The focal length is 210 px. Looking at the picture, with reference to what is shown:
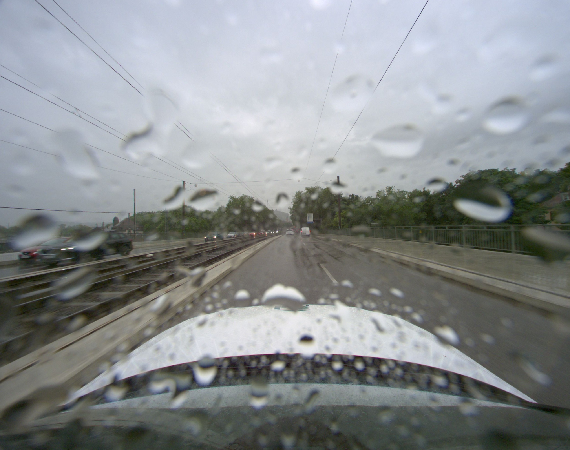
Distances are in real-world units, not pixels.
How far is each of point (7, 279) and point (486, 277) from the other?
1368 cm

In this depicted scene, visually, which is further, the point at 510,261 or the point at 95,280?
the point at 510,261

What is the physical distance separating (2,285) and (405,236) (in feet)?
67.2

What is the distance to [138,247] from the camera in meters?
14.8

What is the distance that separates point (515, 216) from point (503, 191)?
3.79 meters

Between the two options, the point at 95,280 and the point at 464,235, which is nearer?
the point at 95,280

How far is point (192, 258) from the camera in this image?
1039 centimetres

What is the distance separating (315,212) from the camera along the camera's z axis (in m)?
71.5

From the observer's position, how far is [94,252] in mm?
11498

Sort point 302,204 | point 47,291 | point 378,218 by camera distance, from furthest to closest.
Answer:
point 302,204
point 378,218
point 47,291

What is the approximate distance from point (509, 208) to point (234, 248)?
37.1m

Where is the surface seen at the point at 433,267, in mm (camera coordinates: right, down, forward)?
(4572, 1371, 6746)

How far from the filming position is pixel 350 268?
7.34 metres

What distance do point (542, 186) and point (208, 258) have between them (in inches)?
2436

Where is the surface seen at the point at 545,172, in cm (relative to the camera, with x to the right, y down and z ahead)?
(5077, -998, 4225)

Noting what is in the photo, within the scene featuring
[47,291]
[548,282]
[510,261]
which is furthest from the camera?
[510,261]

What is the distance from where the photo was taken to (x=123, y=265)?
829cm

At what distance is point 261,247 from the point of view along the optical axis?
14.8m

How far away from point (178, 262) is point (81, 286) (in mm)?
3752

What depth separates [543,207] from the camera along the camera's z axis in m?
31.0

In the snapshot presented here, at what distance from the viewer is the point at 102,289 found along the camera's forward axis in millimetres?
5463

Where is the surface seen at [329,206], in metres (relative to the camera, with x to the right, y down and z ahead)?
(12.26, -5.12, 65.27)
